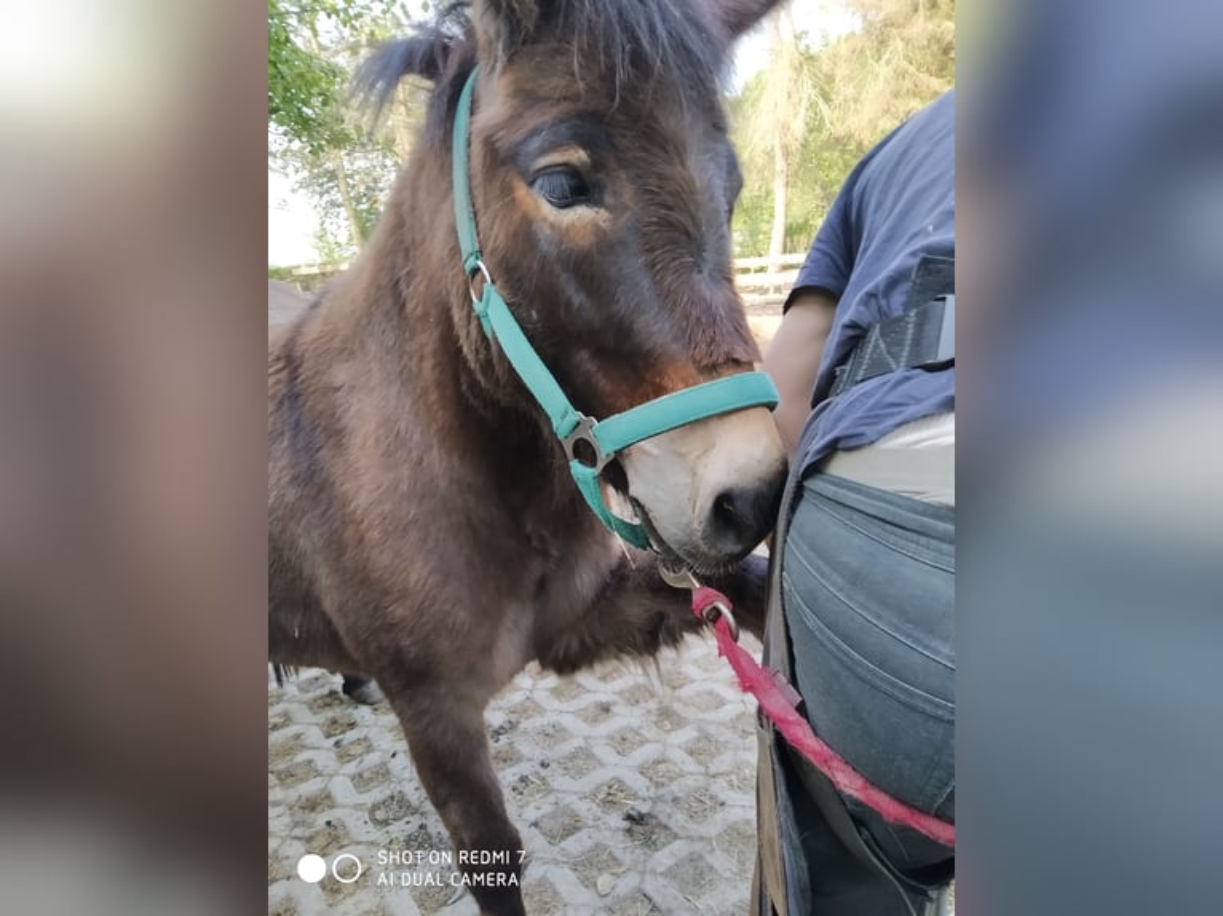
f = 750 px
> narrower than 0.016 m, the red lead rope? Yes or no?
no
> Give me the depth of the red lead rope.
around 0.883 m
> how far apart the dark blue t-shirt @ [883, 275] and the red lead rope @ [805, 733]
around 0.548 m
